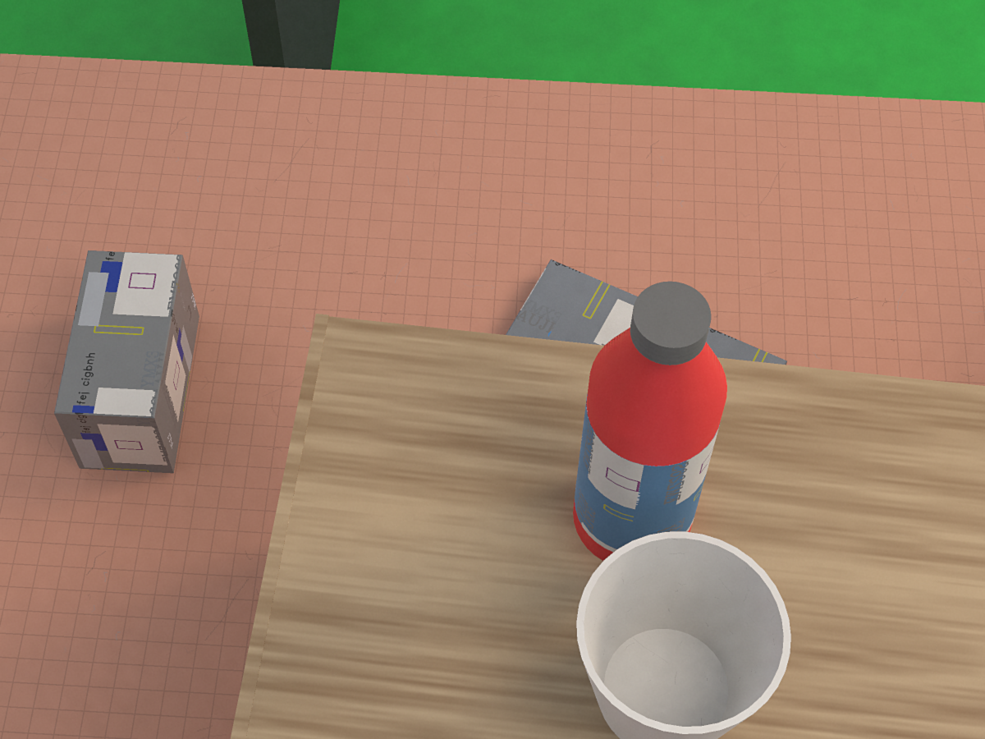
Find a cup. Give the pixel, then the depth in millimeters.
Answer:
(681,637), 755 millimeters

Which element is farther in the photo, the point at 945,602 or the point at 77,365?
the point at 77,365

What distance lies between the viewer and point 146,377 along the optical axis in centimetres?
103.6

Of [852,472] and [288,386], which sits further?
[288,386]

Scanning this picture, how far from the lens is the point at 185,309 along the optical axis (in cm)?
109.9

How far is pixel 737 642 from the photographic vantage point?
0.729 metres

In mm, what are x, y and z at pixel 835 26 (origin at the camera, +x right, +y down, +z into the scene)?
(497, -497, 2402)

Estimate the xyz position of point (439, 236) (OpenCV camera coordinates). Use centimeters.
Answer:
(-3.8, -9.5, 118.5)

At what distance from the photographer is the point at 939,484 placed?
79.9 centimetres

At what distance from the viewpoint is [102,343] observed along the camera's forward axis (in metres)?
1.048

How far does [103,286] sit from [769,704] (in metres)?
0.537

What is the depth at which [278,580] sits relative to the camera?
0.771 m

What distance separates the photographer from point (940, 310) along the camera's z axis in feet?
3.801

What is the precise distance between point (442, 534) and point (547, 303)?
375 mm

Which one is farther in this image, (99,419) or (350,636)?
(99,419)

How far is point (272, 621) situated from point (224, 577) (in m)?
0.300

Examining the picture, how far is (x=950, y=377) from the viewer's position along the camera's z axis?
1132 millimetres

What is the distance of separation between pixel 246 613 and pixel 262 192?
325 millimetres
